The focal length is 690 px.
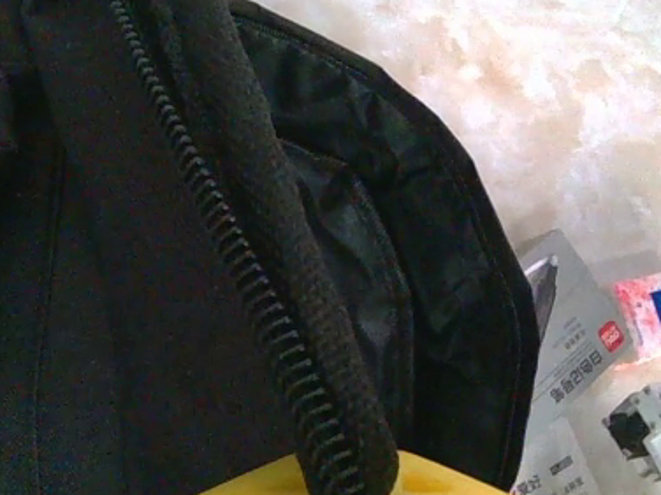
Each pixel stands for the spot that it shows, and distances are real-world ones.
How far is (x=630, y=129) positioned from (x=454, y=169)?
278mm

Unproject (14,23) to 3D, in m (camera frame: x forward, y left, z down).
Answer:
(0.330, 0.150, -0.107)

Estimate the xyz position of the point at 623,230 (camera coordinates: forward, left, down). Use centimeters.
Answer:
(48.3, -20.7, -1.2)

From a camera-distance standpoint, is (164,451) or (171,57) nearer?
(171,57)

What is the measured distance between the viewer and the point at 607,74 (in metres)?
0.511

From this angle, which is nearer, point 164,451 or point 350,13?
point 164,451

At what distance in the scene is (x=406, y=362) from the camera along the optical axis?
33.8cm

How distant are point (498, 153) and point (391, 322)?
17.4cm

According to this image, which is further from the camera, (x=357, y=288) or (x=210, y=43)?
(x=357, y=288)

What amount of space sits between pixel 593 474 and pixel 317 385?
1.353 feet

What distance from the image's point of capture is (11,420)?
285 millimetres

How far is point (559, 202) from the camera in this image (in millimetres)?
470

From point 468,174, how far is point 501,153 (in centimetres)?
18.4

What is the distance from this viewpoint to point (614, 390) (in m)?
0.450

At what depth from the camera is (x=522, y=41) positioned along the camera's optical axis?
1.613ft

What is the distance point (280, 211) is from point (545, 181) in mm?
419

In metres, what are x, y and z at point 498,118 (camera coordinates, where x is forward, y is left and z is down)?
(0.469, -0.115, -0.088)

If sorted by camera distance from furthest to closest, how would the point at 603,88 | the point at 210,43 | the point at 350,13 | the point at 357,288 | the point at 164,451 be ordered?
the point at 603,88
the point at 350,13
the point at 357,288
the point at 164,451
the point at 210,43

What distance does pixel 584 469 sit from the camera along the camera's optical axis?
428 millimetres

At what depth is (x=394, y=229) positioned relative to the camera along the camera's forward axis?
33.7cm

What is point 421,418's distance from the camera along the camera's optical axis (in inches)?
13.11

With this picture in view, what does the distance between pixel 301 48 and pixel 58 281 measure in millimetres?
147

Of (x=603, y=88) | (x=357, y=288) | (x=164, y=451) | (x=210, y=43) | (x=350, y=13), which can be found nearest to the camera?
(x=210, y=43)
